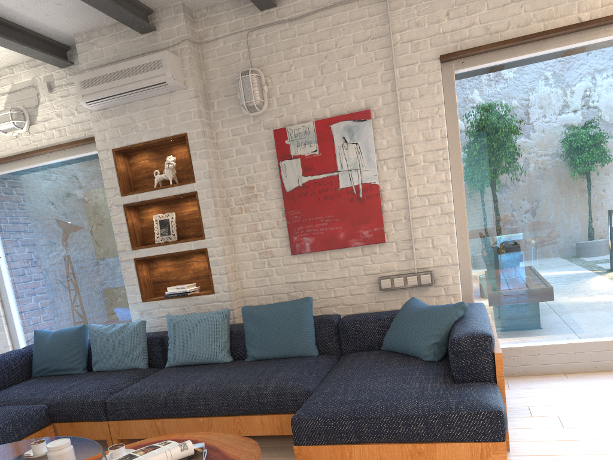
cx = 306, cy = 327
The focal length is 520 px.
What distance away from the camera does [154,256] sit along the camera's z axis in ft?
14.1

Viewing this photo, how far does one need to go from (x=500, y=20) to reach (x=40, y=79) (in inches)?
145

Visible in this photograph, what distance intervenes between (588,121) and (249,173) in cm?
241

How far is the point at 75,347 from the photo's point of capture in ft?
13.8

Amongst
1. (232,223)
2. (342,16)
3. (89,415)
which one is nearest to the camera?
(89,415)

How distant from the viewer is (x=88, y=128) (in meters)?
4.41

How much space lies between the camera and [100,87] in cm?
390

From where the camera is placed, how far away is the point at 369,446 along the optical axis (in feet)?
8.16

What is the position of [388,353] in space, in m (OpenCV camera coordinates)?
(0.53, 0.17, 3.40)

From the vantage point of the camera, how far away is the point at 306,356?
361 cm

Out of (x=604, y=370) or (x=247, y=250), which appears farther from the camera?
(x=247, y=250)

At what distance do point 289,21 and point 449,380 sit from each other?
9.29 feet

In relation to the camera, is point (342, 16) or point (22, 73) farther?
point (22, 73)

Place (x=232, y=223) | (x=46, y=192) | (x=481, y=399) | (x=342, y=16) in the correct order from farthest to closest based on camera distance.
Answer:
(x=46, y=192), (x=232, y=223), (x=342, y=16), (x=481, y=399)

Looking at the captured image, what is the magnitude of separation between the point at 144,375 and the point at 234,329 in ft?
2.49

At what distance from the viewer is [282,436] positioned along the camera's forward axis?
3.38 meters

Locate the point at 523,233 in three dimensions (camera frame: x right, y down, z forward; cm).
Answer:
(155, -67, 374)

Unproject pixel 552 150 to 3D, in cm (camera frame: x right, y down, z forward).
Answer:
(169, -122, 358)

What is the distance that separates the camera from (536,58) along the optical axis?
3496mm

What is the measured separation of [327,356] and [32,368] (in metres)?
2.52

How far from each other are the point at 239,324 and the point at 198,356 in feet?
1.34

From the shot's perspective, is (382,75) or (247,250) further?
(247,250)

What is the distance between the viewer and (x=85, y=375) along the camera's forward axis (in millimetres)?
4112
